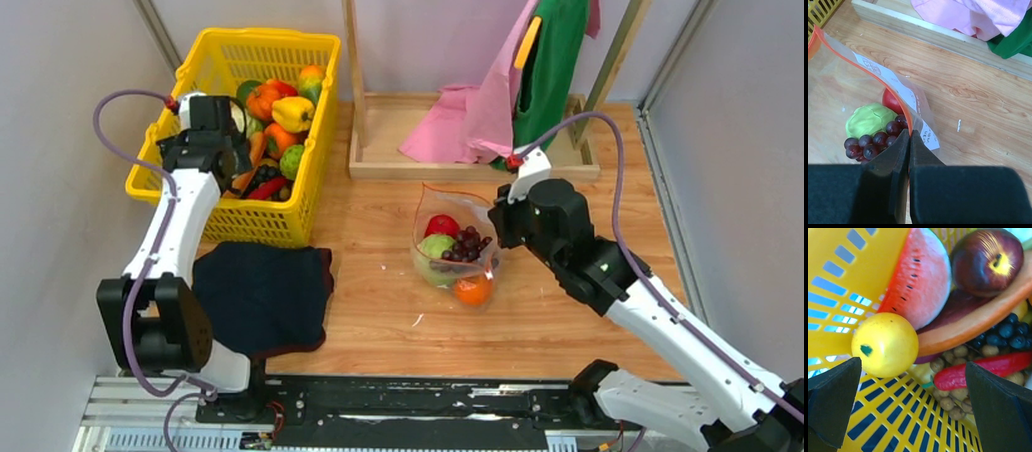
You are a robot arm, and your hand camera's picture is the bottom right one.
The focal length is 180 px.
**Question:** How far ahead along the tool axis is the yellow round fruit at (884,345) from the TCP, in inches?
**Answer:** 1.6 inches

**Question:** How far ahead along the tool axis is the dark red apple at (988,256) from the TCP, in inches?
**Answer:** 3.9 inches

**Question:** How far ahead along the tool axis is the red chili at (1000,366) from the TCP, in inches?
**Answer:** 1.7 inches

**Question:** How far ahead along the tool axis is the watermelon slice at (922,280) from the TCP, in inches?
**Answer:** 4.4 inches

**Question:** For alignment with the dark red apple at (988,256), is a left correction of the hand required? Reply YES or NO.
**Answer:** NO

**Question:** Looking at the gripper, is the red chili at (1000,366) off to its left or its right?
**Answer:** Right

